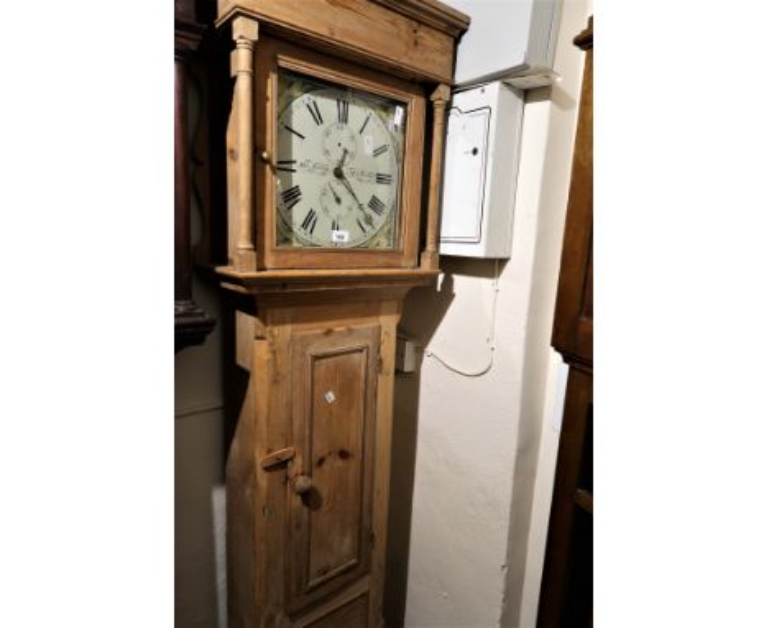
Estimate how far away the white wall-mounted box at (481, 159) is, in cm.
105.5
